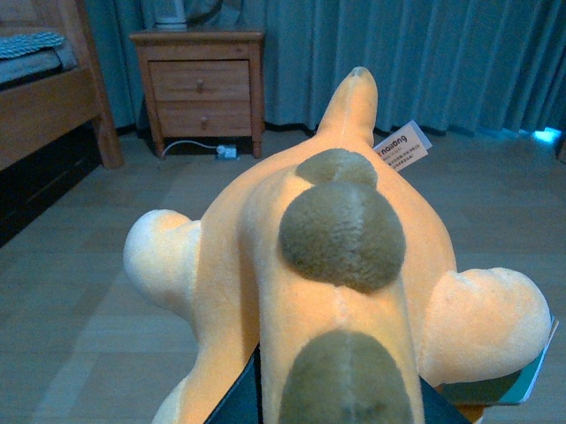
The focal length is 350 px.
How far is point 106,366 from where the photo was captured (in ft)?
2.199

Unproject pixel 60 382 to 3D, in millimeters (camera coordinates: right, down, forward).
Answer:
(-409, 307, 640)

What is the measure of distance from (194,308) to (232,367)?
28 millimetres

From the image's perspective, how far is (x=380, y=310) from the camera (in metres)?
0.063

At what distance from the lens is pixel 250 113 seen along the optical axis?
137.6 centimetres

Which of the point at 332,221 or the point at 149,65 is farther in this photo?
the point at 149,65

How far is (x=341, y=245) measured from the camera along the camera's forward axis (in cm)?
5.9

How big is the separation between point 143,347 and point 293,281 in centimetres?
74.7

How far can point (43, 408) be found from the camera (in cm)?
59.9

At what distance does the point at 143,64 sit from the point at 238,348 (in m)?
1.404

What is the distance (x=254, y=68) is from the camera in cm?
129.0

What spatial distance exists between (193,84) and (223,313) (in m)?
1.349

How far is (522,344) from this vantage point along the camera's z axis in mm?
119

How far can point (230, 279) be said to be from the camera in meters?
0.119

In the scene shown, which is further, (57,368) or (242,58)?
(242,58)

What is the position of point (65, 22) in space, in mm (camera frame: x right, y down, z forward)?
(-718, -636, 1147)

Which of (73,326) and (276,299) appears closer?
(276,299)

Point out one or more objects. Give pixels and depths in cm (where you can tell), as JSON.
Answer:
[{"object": "nightstand", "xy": [198, 84], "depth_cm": 132.2}, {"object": "plush", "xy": [341, 256], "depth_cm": 5.9}, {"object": "floor", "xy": [80, 291]}]
